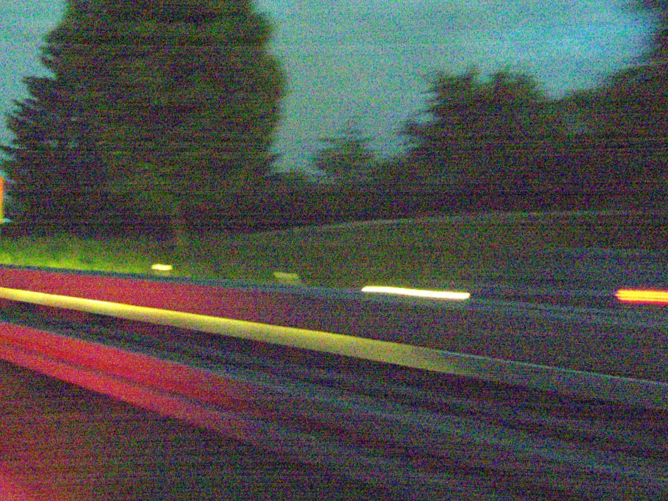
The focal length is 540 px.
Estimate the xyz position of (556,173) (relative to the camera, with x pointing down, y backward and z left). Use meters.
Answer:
(-2.80, -21.55, -8.19)

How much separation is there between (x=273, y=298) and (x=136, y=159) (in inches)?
418

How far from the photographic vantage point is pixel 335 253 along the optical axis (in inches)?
787

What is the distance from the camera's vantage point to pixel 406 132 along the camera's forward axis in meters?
45.8

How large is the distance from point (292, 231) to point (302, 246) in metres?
7.05

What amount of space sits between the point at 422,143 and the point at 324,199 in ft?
71.9

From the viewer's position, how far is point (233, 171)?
2149 centimetres

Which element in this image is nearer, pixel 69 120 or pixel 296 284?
pixel 296 284

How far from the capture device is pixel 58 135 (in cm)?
3890

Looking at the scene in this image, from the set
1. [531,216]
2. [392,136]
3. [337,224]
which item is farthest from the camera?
[392,136]

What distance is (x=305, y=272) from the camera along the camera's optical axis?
19.7 m

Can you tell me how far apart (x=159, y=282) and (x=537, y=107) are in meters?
29.3

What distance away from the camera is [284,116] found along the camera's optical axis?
25.1m

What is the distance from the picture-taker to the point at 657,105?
14.2 m

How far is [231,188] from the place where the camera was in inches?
873

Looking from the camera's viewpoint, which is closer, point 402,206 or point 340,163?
point 402,206

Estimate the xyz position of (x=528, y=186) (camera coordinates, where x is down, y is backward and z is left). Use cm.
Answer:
(-242, -2215, -737)

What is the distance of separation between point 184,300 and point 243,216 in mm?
16609

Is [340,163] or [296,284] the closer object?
[296,284]

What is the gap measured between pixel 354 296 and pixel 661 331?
1049 cm

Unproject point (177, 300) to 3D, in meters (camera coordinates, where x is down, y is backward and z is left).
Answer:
(1.32, -14.34, 4.23)

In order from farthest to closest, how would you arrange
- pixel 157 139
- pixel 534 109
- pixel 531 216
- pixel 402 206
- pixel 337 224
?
pixel 534 109, pixel 337 224, pixel 402 206, pixel 157 139, pixel 531 216

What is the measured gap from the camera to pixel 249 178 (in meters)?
23.3
